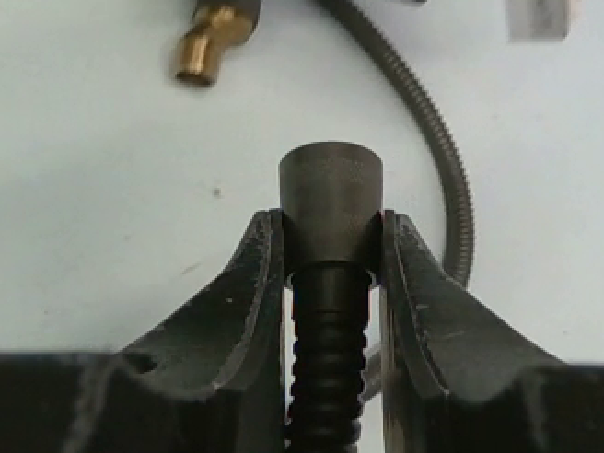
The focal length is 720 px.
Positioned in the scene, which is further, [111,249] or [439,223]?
[439,223]

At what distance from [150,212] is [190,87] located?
0.063 meters

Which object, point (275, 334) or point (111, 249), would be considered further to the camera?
point (111, 249)

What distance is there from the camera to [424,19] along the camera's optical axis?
431 mm

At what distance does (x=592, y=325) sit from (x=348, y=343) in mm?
363

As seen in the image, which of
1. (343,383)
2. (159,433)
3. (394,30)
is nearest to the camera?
(159,433)

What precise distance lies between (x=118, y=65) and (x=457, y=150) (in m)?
0.204

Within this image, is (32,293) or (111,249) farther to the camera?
(111,249)

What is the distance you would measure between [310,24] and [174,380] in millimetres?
326

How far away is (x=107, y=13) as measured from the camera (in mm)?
304

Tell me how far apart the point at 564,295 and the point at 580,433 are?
43.2cm

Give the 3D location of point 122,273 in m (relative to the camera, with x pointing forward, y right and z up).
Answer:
(0.281, -0.068, -0.017)

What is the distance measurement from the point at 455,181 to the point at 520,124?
3.96 inches

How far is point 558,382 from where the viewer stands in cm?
3.4

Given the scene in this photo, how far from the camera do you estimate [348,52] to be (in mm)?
385

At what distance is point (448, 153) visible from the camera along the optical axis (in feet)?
1.288

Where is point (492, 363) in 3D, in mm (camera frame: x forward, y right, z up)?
(75, 20, -14)

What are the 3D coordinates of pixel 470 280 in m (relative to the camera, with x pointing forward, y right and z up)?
(0.392, 0.092, -0.029)

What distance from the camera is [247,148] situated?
1.081 ft

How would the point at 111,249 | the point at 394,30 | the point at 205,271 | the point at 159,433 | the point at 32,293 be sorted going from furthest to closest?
the point at 394,30 → the point at 205,271 → the point at 111,249 → the point at 32,293 → the point at 159,433

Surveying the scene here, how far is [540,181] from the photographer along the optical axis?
1.496 ft

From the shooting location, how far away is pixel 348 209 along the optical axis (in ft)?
0.450

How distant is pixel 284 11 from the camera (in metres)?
0.365
